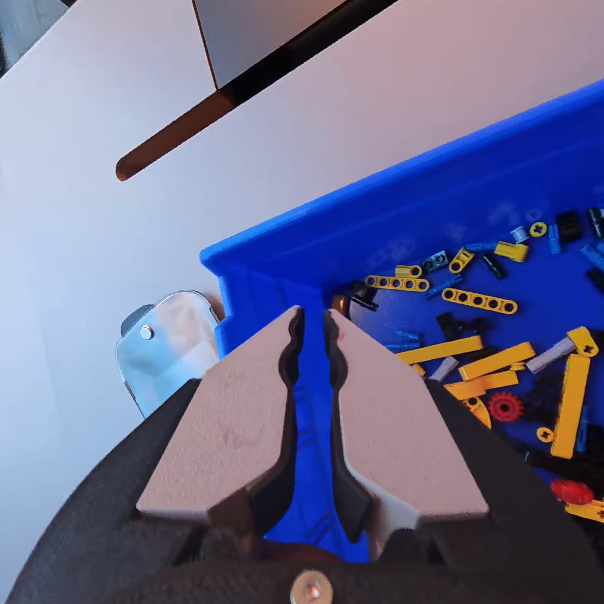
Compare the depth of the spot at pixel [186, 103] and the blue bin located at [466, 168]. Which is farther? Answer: The spot at pixel [186, 103]
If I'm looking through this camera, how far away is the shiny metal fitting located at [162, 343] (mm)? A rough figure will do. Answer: 287 mm
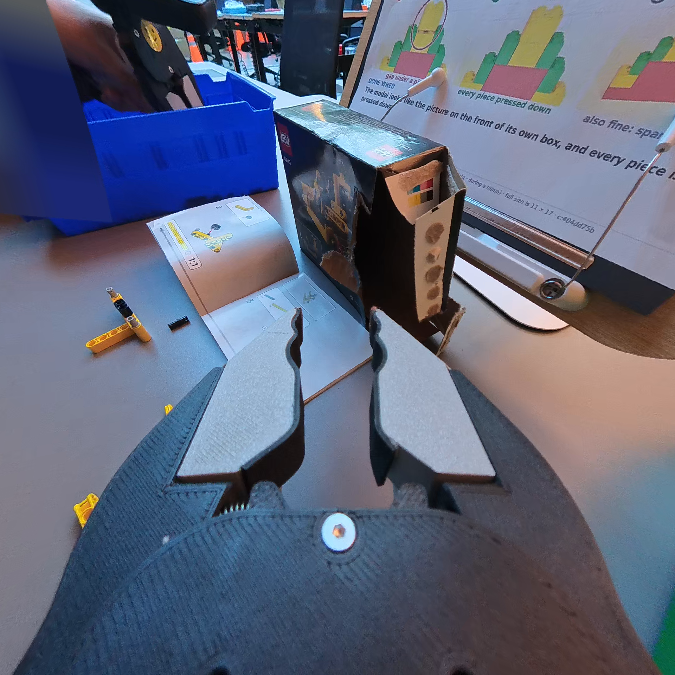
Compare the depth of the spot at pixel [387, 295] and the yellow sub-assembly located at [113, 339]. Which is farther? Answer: The yellow sub-assembly located at [113, 339]
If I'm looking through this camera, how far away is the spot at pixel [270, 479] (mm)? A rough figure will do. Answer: 69 mm
